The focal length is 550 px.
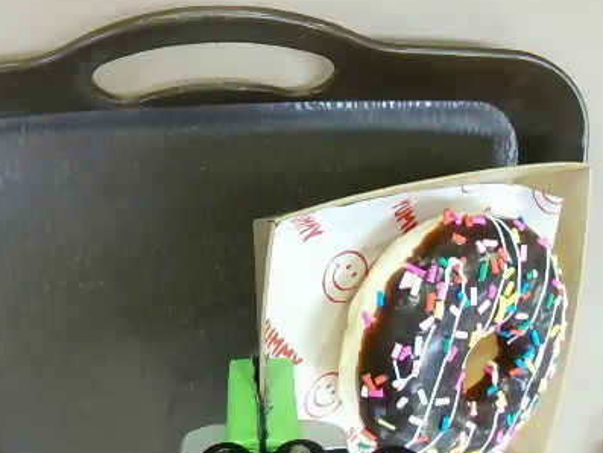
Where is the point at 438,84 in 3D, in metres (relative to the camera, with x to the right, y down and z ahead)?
(0.052, -0.054, 0.199)

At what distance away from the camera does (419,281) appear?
0.152 meters

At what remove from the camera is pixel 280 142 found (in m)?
0.206

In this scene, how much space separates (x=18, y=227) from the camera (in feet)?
0.654

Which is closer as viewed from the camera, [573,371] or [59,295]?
[59,295]

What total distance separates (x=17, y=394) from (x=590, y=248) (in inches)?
10.84

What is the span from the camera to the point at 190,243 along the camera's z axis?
0.211 m

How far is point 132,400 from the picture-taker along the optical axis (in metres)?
0.225

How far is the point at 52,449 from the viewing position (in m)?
0.227

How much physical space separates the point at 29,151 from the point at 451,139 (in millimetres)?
167

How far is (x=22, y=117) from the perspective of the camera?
18.9 cm

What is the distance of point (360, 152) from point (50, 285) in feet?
0.445

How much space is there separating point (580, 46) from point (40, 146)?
0.230 meters

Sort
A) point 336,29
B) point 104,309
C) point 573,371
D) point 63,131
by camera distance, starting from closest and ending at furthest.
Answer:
point 336,29 < point 63,131 < point 104,309 < point 573,371

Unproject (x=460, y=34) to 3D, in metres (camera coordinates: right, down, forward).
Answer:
(0.064, -0.076, 0.204)

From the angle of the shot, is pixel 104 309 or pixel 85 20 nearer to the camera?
pixel 85 20

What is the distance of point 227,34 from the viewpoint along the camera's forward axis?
0.164 metres
